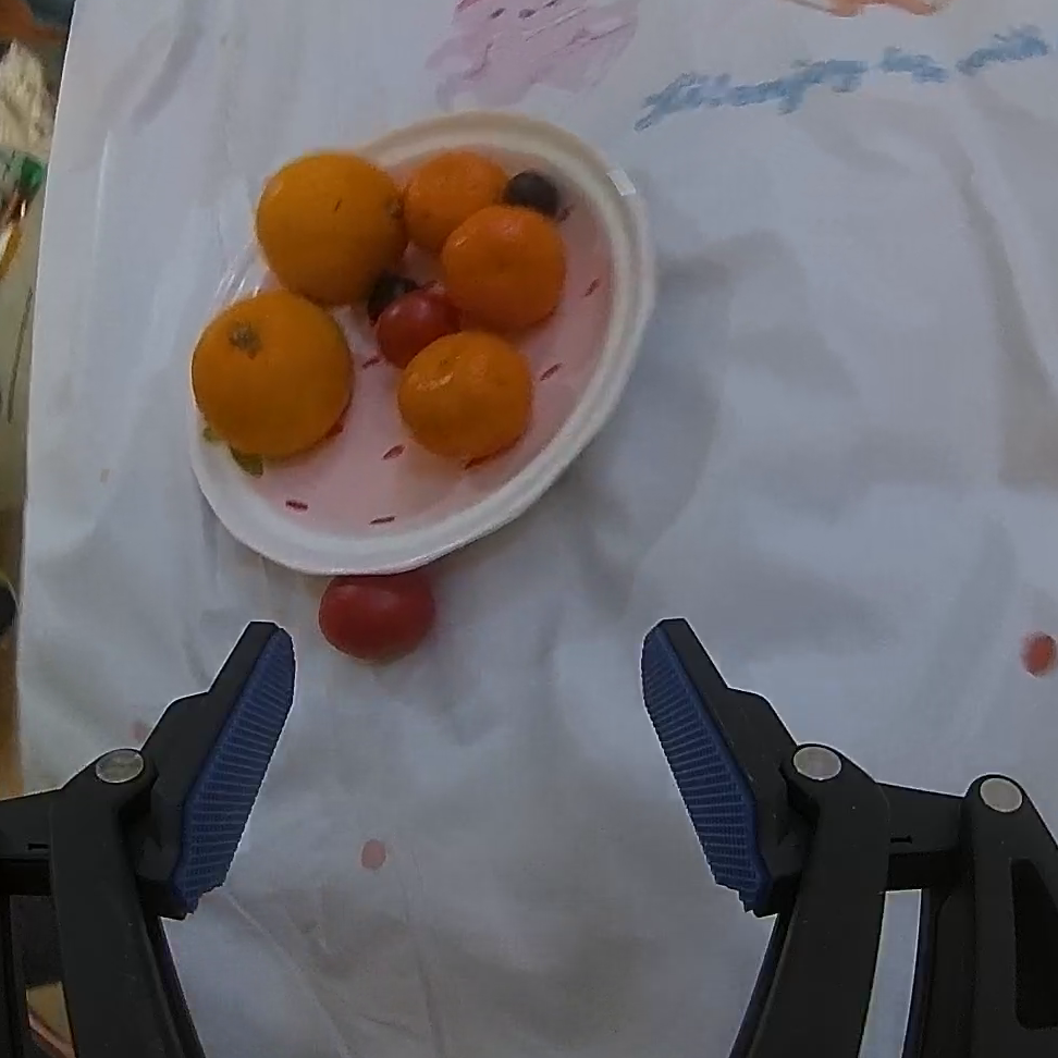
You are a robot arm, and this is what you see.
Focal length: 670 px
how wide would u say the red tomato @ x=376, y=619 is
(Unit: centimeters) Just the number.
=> 2.7
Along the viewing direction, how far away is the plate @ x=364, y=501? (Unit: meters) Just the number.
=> 0.238
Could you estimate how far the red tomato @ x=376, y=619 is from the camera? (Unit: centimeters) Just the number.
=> 20.4
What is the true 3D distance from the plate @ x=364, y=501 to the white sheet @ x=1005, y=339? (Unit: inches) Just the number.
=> 8.7
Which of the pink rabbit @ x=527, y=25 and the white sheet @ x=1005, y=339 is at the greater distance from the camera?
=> pink rabbit
